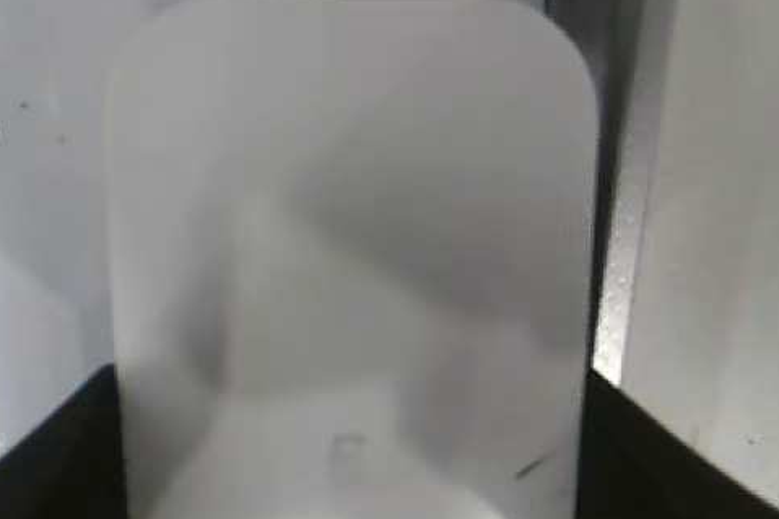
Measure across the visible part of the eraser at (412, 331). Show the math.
Physical size ≈ 6.0 cm
Edges: (116, 331), (584, 331)
Apparent size = 584 - 116 = 468 px
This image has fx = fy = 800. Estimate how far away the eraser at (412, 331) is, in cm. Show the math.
Depth = focal length * physical size / apparent size = 800 * 6.0 / 468 = 10.3 cm
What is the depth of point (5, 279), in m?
0.142
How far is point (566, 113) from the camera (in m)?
0.097
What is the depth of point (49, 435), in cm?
9.4
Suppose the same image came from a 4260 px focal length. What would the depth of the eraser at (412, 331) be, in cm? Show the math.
Depth = focal length * physical size / apparent size = 4260 * 6.0 / 468 = 54.6 cm
